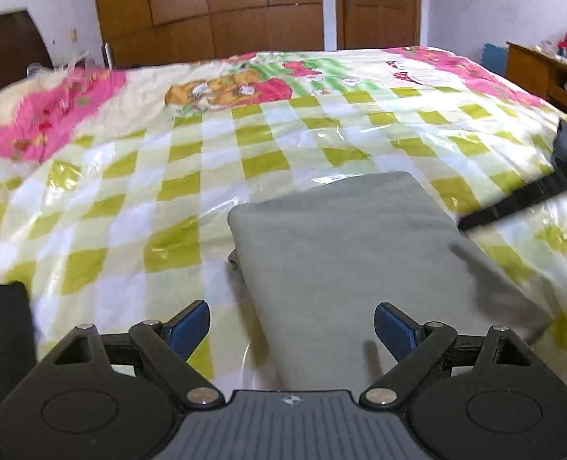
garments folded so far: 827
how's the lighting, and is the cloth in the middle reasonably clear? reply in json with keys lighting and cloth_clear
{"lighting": "bright", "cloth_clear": true}
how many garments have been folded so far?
827 garments
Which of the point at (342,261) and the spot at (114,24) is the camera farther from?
The spot at (114,24).
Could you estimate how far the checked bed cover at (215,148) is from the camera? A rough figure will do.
433 mm.
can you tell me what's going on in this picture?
a dark gripper with blue pads is over a folded grey cloth lying on a green and white checked cover with floral patterns, with another dark gripper partly visible on the right.
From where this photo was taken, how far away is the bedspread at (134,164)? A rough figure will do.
432 mm.
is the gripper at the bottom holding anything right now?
doesn't look like it, jaws are open
